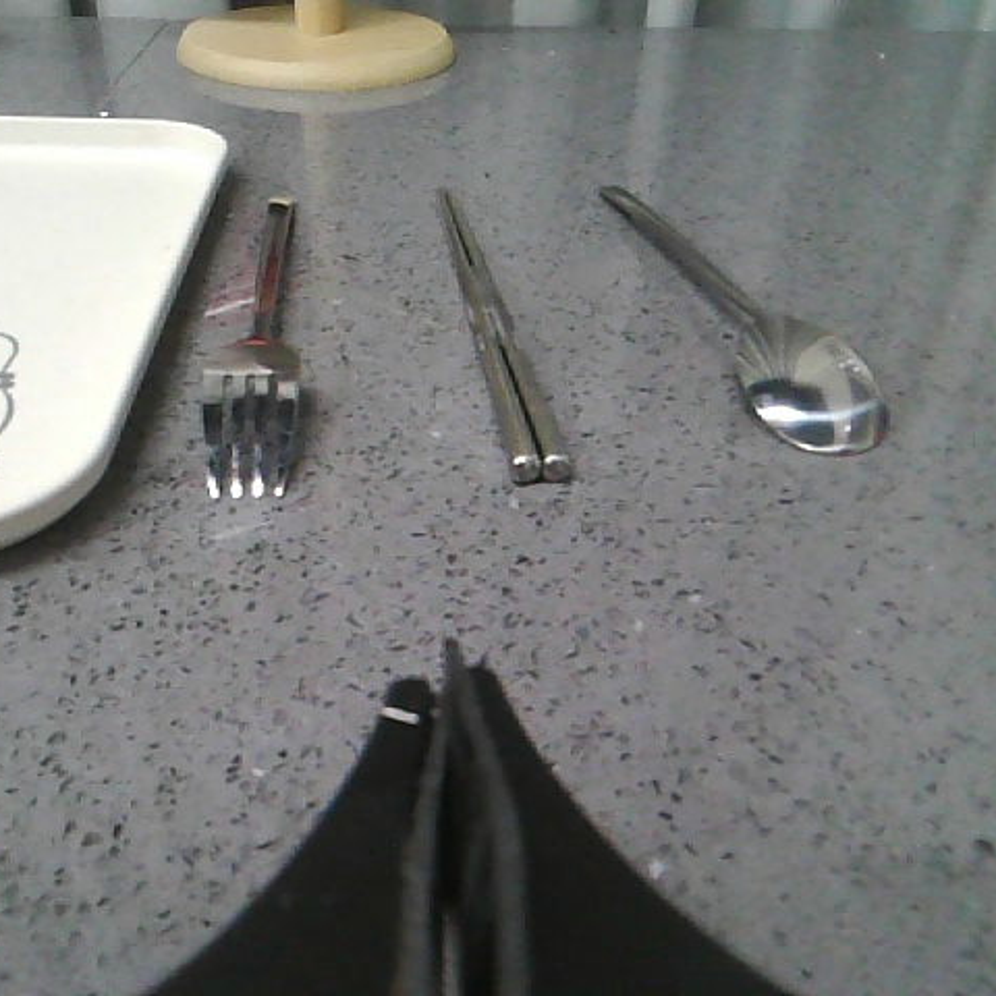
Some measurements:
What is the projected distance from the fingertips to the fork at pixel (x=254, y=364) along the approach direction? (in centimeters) around 14.4 cm
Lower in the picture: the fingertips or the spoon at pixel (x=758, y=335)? the fingertips
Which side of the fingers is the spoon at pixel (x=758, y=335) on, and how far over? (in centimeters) right: 8.9 cm
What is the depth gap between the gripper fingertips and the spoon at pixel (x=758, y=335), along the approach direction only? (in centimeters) around 18.9 cm
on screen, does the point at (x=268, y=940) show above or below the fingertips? below
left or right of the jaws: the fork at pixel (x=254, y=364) left
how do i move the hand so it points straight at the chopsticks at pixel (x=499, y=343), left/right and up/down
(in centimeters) right: 1.5 cm and up: 0.4 cm
